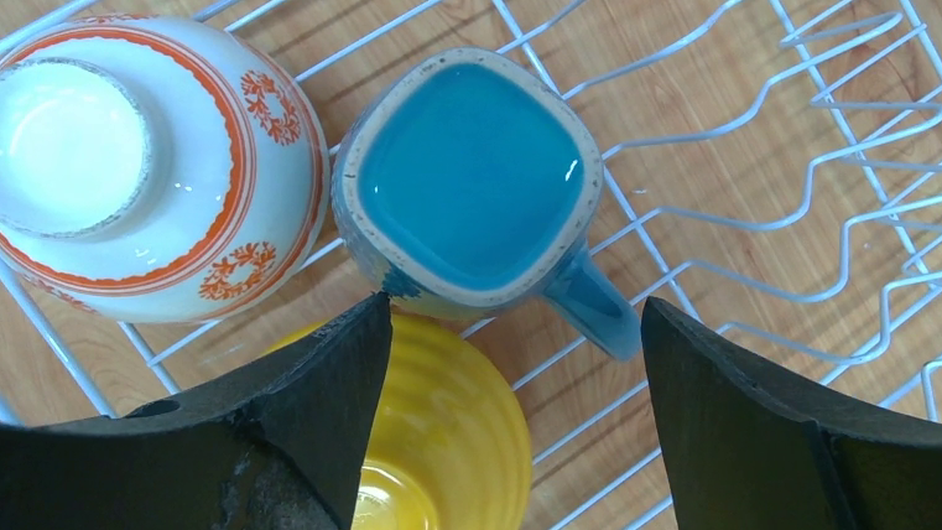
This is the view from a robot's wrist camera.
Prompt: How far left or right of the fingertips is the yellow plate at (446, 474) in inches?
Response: left 1

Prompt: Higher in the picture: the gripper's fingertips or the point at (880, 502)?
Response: the gripper's fingertips

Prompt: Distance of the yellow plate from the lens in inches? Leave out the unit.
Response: 7

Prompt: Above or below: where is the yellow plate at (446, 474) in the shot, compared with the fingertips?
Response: below

